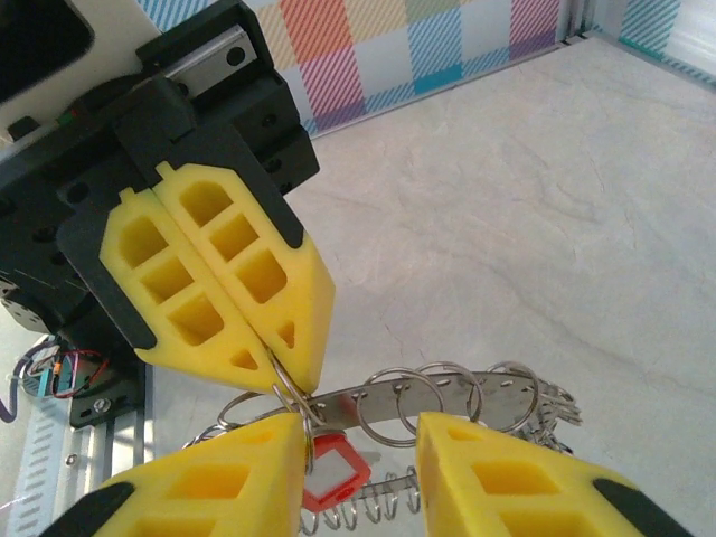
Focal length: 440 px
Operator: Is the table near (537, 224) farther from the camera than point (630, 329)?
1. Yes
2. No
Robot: 1. Yes
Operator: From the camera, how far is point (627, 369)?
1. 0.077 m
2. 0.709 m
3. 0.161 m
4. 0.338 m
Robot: 4. 0.338 m
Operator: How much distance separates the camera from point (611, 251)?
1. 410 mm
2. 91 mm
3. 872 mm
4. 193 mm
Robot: 1. 410 mm
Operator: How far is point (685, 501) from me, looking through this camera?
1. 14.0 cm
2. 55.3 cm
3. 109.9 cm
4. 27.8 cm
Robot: 4. 27.8 cm
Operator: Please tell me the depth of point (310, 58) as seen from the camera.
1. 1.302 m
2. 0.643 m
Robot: 2. 0.643 m
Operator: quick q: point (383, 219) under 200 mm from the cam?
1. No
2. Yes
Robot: 1. No
